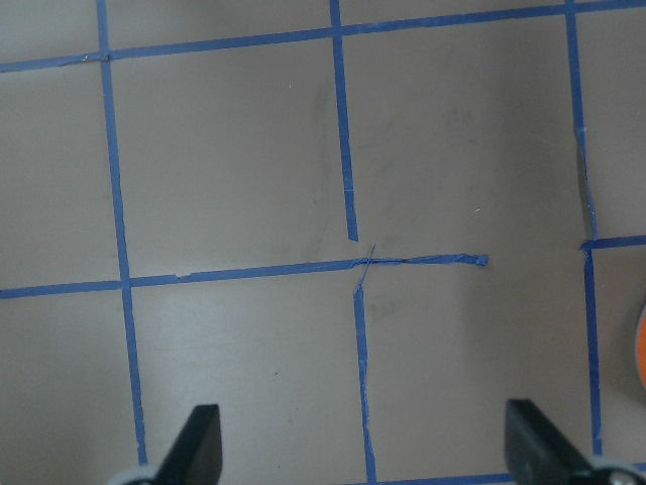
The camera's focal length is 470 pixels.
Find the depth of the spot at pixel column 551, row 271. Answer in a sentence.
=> The spot at pixel column 551, row 271 has a depth from the camera of 0.479 m.
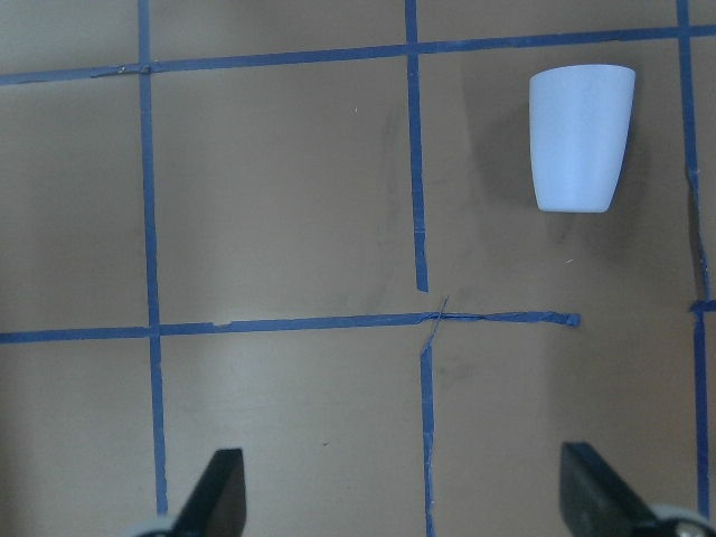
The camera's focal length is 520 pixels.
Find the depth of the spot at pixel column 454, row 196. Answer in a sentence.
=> The spot at pixel column 454, row 196 has a depth from the camera of 0.462 m.
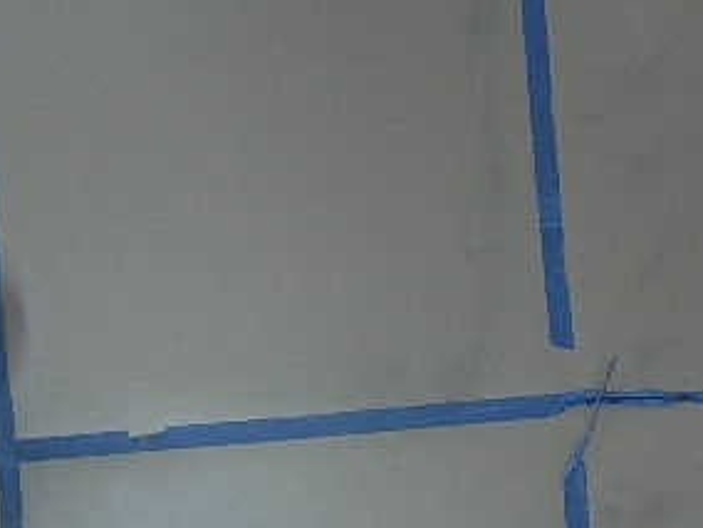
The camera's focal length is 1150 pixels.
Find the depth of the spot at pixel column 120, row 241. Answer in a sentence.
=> The spot at pixel column 120, row 241 has a depth from the camera of 0.516 m.
